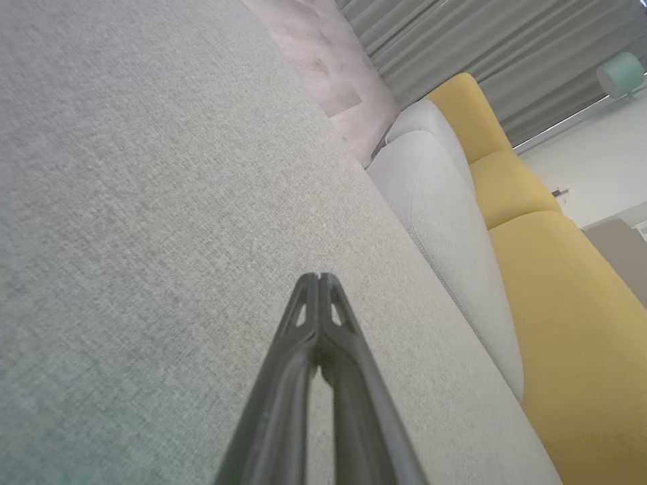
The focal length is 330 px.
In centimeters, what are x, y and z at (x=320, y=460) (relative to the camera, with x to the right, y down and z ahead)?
(-0.1, 10.6, 15.4)

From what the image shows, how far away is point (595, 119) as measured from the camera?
2733 millimetres

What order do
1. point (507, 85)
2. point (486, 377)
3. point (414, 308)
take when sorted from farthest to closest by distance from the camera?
1. point (507, 85)
2. point (486, 377)
3. point (414, 308)

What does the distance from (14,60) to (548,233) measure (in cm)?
158.2

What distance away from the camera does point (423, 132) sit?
1.45 metres

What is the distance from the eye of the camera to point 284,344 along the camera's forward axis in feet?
0.25

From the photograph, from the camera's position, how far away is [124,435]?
0.339 ft

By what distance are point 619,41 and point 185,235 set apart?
157.70 inches

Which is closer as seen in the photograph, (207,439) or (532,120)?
(207,439)

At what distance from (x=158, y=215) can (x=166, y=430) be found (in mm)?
88

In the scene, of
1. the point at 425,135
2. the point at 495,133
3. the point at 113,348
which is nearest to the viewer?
the point at 113,348

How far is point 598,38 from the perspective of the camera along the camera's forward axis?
2.77 metres

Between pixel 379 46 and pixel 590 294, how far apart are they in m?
3.09

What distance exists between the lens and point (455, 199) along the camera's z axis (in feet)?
3.14

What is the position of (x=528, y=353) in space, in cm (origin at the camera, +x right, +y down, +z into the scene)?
(56.9, 30.9, 90.4)

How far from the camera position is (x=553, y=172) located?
2403mm

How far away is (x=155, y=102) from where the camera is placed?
0.17 meters

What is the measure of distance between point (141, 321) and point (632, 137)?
2.99 meters

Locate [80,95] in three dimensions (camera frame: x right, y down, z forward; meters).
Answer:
(-0.107, -0.065, 0.142)

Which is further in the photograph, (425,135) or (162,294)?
(425,135)

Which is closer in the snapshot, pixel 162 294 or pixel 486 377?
pixel 162 294

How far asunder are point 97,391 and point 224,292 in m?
0.06

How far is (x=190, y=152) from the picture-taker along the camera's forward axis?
17.6 cm
